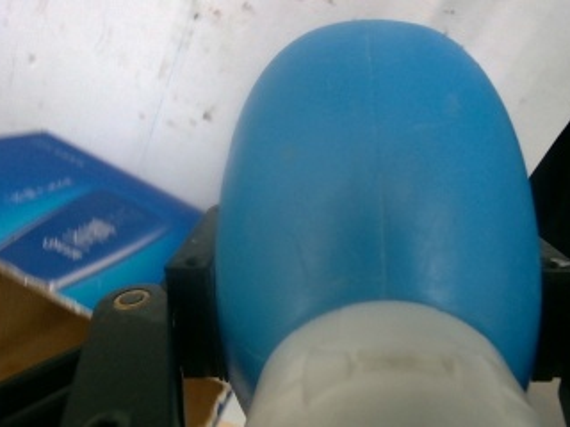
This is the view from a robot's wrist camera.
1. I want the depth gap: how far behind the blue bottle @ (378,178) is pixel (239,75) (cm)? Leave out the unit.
24.7
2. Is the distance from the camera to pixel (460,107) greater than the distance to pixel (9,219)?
Nope
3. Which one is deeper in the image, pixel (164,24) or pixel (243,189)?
pixel (164,24)
